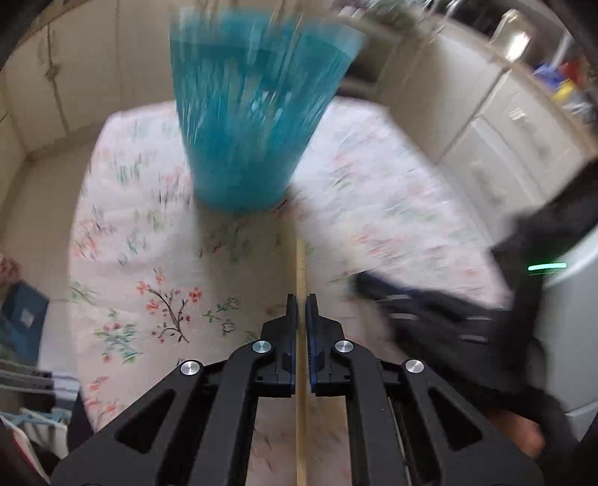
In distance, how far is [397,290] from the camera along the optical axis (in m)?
0.17

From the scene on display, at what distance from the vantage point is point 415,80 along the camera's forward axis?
0.62 meters

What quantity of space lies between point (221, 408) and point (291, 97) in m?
0.13

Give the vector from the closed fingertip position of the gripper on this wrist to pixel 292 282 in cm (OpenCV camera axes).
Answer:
(-0.3, -0.2, 6.2)

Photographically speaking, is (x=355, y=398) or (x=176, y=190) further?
(x=176, y=190)

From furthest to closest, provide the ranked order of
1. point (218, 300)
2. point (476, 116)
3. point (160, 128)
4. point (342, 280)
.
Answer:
1. point (476, 116)
2. point (160, 128)
3. point (342, 280)
4. point (218, 300)

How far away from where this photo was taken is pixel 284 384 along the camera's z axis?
0.201 feet

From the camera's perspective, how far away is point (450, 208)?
0.30 m

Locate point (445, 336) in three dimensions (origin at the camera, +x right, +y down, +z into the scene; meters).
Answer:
(0.086, 0.054, 0.105)

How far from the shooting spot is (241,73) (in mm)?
86

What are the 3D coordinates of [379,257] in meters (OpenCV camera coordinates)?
(0.085, 0.015, 0.229)

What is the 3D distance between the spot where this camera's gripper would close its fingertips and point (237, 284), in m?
0.07

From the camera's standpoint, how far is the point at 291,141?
0.14m

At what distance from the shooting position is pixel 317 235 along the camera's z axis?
0.733 ft

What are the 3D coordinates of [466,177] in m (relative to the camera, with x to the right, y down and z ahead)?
(0.535, -0.206, 0.564)

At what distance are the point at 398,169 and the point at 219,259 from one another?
290mm

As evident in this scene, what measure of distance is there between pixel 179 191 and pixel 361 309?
0.21m

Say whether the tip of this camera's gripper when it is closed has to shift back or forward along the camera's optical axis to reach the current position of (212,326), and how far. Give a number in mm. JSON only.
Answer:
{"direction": "forward", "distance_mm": 27}

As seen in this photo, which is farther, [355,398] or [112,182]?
[112,182]

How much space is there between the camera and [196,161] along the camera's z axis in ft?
0.52

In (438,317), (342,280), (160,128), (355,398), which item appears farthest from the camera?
(160,128)

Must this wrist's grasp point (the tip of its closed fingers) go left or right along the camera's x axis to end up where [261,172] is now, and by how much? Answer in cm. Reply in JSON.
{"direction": "left", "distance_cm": 2.6}

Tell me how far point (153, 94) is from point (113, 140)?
2.682 feet

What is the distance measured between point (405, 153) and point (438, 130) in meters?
0.46

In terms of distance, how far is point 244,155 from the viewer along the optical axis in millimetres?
140

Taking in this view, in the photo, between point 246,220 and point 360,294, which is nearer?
point 360,294

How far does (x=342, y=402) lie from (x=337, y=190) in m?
0.22
